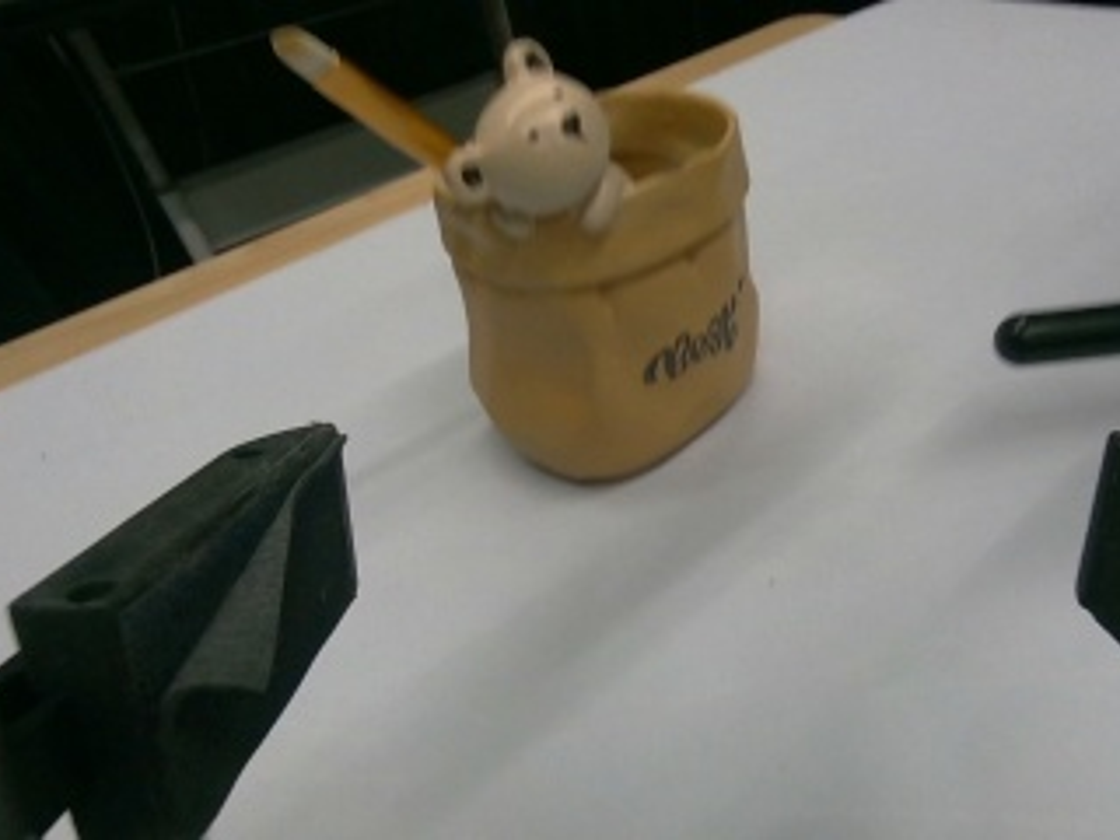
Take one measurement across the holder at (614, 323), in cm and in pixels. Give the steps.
Actual size ≈ 8.0 cm
Edges: (449, 258), (714, 102)
Size in the image = √((714 - 449)² + (258 - 102)²) = 308 px
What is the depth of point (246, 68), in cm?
137.2
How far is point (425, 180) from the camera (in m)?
0.446
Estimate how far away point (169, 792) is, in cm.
6.0
